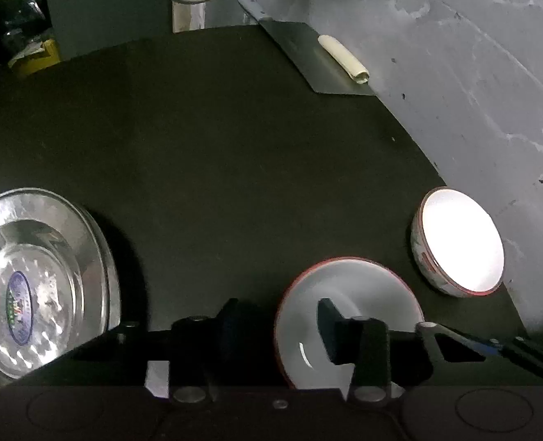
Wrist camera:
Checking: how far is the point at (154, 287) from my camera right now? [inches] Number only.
7.0
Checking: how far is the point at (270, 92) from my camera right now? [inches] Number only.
11.3
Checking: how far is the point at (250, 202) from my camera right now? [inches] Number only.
8.6
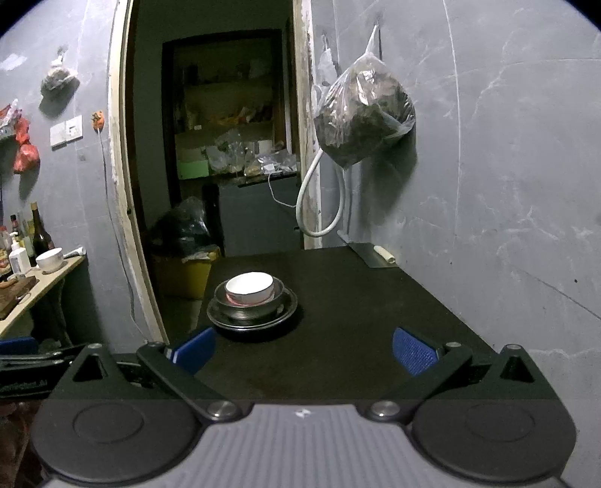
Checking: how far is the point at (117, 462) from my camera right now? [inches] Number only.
1.2
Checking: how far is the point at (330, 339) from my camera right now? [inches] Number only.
17.1
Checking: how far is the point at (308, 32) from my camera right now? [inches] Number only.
30.3
